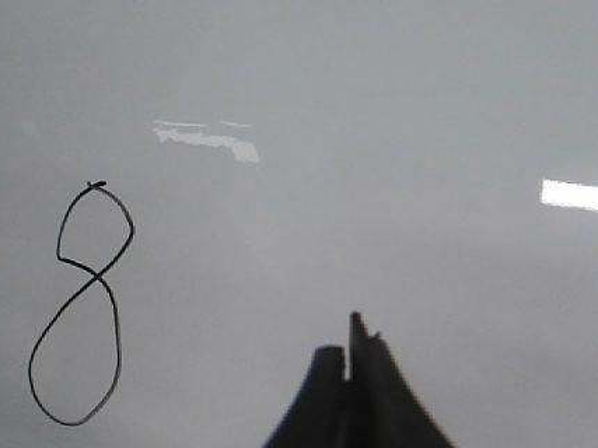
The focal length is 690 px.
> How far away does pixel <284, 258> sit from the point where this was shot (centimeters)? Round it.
I'd estimate 42 centimeters.
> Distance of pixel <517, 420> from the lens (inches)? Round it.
About 14 inches from the camera.
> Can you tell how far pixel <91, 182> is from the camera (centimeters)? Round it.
It's 48 centimeters away.
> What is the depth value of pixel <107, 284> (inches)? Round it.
Estimated at 19 inches.
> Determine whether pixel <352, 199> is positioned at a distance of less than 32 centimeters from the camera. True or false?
False
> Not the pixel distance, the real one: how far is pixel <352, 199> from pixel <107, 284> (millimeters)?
Roughly 183 millimeters.
